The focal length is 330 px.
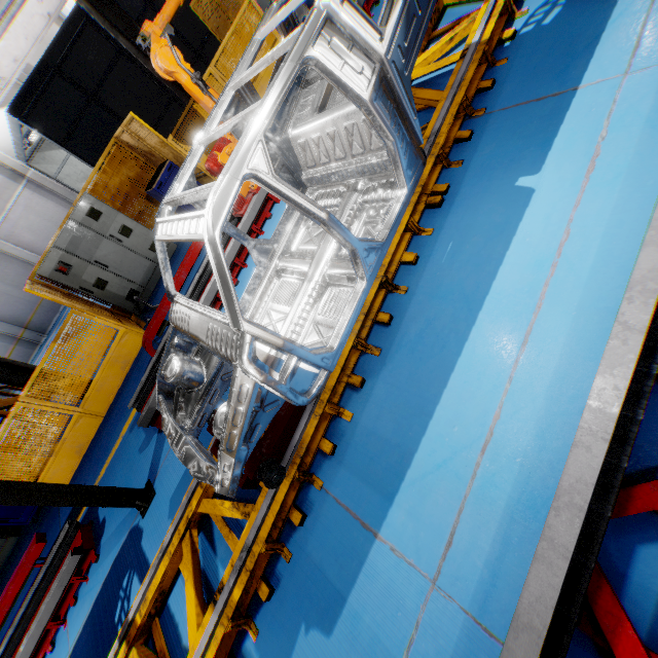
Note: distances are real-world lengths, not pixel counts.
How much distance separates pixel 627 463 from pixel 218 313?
256 centimetres

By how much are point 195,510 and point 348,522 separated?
1.96 m

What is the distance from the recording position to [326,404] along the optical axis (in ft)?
9.75

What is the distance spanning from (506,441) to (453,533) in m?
0.68

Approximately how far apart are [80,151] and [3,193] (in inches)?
397

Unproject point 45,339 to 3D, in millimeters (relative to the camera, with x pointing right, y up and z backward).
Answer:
(-16291, -621, -18922)

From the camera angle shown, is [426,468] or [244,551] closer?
[426,468]

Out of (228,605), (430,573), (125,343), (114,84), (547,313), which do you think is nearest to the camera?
(430,573)

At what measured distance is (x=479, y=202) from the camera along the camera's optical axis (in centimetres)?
300

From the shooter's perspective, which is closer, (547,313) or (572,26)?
(547,313)

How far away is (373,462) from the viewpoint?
8.80ft

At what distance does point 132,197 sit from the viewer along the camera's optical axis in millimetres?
8562

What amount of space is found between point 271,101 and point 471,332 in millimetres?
2150

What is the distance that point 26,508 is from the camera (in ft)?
23.9

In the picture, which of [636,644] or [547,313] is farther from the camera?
[547,313]

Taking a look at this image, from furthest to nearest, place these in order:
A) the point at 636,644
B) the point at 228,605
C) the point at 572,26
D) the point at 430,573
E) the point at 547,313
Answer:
the point at 572,26
the point at 228,605
the point at 547,313
the point at 430,573
the point at 636,644

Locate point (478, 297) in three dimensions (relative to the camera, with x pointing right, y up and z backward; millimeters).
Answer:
(1203, 252, -2646)

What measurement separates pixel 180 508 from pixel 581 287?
4.34m

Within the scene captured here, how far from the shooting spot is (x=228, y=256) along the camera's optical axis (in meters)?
5.41

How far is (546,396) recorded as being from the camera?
6.85 feet

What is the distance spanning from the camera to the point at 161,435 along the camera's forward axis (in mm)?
5230

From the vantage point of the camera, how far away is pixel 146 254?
27.5ft

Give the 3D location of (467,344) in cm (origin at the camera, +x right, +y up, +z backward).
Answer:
(107, -12, -255)
